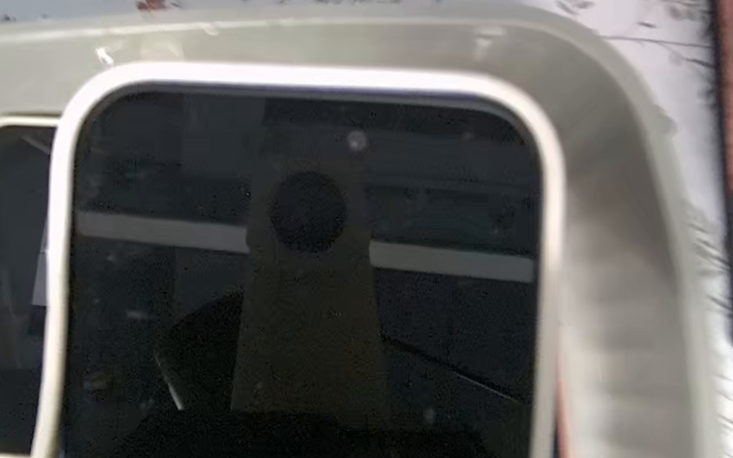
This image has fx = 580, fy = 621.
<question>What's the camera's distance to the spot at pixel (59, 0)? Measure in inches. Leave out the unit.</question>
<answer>11.9</answer>
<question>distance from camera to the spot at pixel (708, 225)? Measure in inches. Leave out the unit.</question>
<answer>11.9</answer>
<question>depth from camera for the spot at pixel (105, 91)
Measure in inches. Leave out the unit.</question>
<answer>3.4</answer>
